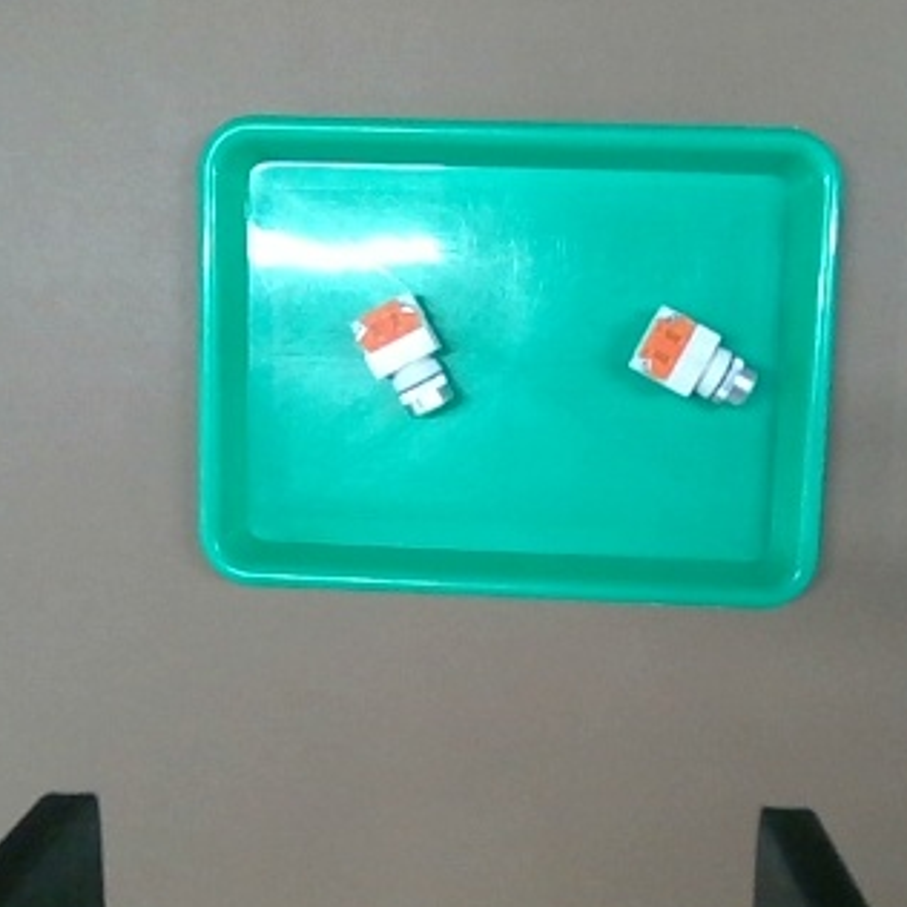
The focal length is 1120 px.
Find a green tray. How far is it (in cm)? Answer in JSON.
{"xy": [520, 529], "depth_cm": 62.9}
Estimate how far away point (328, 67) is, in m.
0.602
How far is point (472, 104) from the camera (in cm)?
60.1
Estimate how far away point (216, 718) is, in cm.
65.1
